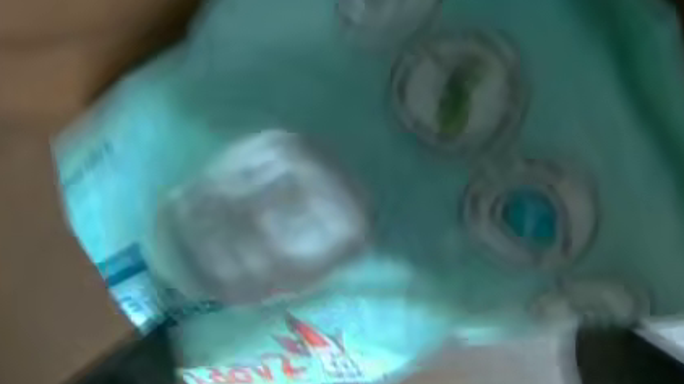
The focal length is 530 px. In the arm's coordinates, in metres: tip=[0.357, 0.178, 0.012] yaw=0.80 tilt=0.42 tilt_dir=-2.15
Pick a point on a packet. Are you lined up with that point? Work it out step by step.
Packet: pixel (397, 149)
Going straight down, the gripper lands at: (359, 355)
Offset right in the image: about 0.005 m
Offset up in the image: about 0.041 m
Image right, in the arm's axes = (cos(yaw), sin(yaw)) = (cos(0.80), sin(0.80)) = (0.697, 0.717)
Image up, in the arm's axes = (-sin(yaw), cos(yaw)) = (-0.717, 0.697)
Move = offset right * image right + offset up * image up = 0.005 * (0.697, 0.717) + 0.041 * (-0.717, 0.697) = (-0.026, 0.032) m
Goal = tip + move = (0.357, 0.178) + (-0.026, 0.032) = (0.331, 0.210) m
Length of the move = sqrt((-0.026)^2 + 0.032^2) = 0.041 m
Lined up (within 0.02 m)? 0.041 >= 0.02, so no
